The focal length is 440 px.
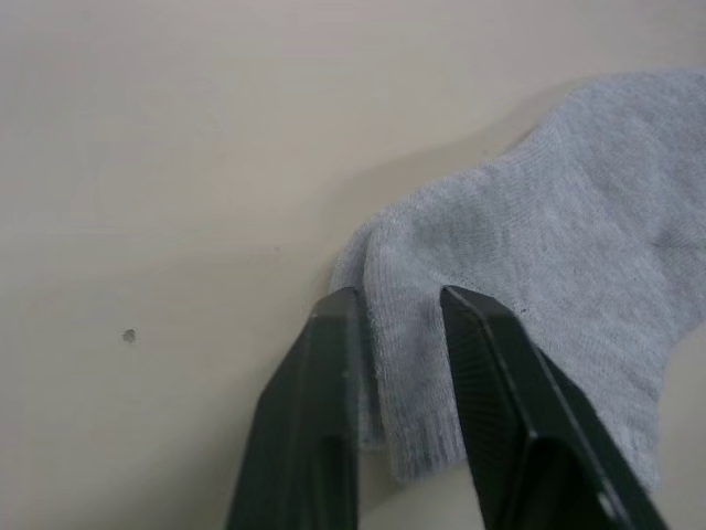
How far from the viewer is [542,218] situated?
0.122 m

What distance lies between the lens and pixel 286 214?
112 millimetres

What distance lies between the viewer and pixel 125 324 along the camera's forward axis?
96mm

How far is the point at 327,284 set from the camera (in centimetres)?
11.0

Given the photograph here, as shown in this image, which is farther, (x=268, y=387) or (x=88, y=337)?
(x=88, y=337)

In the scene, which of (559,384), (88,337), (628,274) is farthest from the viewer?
(628,274)

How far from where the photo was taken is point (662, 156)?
0.146m

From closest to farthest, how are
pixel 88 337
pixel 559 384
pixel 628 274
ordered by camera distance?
pixel 559 384, pixel 88 337, pixel 628 274

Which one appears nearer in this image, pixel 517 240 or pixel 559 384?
pixel 559 384

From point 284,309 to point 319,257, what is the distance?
0.016m

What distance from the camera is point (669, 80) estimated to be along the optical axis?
0.509 ft

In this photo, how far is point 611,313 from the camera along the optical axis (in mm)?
124

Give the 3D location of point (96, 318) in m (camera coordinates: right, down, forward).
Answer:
(-0.056, 0.012, 0.095)

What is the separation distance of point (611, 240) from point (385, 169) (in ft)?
0.238

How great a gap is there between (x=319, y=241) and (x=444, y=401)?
4.9cm

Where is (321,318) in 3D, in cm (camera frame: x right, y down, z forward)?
(-0.6, 0.9, 7.7)

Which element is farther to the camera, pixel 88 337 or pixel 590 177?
pixel 590 177

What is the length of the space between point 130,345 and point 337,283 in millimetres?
48

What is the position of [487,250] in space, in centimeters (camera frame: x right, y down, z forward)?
(3.4, -0.4, 11.2)

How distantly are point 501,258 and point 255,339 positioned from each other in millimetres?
65

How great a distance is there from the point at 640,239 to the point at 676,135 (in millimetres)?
46

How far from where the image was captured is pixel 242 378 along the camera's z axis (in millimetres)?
99

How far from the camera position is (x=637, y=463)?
10.9cm
